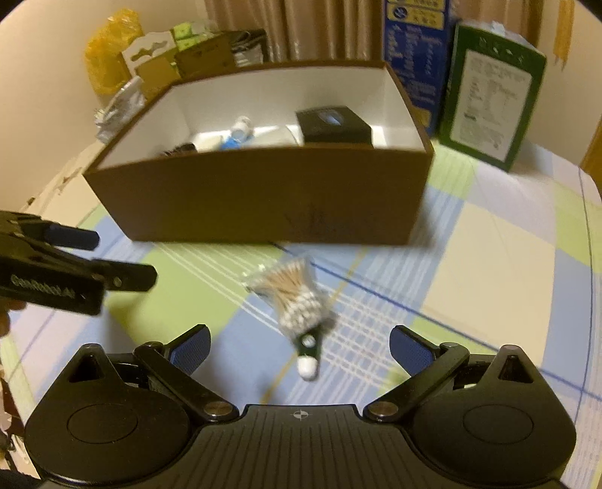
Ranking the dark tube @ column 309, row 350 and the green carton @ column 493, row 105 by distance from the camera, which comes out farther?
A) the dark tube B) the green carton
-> B
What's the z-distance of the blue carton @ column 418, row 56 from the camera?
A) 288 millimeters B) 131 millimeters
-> A
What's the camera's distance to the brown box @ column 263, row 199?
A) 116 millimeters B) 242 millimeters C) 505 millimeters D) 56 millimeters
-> B
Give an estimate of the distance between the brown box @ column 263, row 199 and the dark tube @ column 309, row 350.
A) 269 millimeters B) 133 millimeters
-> B
